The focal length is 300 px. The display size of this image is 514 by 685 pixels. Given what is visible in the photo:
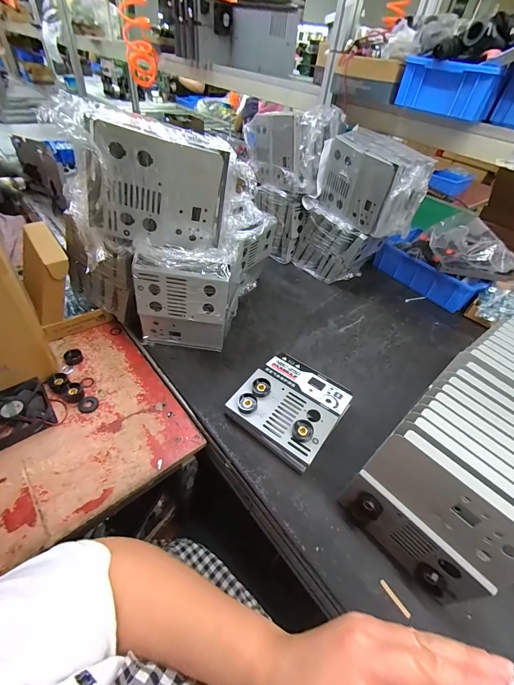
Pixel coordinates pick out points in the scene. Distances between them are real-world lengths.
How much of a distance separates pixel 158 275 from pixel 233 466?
1.067 feet

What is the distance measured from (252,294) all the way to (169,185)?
1.205 ft

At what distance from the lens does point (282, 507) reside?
411mm

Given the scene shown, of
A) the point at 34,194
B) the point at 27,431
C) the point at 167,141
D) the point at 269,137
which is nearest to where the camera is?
the point at 167,141

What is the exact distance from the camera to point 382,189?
2.084 ft

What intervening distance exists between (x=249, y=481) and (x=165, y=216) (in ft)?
1.40

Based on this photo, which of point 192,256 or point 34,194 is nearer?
point 192,256

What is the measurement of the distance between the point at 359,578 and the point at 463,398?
25.4cm

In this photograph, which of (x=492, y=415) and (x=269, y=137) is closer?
(x=492, y=415)

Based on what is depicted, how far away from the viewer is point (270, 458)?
0.46 meters

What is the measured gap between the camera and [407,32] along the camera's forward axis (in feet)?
1.97

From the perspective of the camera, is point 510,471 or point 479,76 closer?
point 510,471

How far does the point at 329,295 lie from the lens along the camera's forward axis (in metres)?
0.81

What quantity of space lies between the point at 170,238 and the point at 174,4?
1104mm

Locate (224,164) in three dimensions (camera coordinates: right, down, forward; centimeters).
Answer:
(-4.9, -27.0, 45.4)

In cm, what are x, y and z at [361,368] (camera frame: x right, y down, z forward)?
(21.5, 5.3, 61.4)

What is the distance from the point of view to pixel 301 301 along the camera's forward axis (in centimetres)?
77.3

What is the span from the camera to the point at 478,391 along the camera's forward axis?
381 millimetres

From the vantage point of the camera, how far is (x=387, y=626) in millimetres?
199

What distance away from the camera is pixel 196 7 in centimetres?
99.2

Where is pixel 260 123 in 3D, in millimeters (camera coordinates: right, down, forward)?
(9, -566, 774)

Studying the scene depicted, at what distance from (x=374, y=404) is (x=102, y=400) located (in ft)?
1.58

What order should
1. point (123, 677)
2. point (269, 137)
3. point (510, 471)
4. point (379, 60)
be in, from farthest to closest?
point (269, 137) > point (379, 60) > point (510, 471) > point (123, 677)
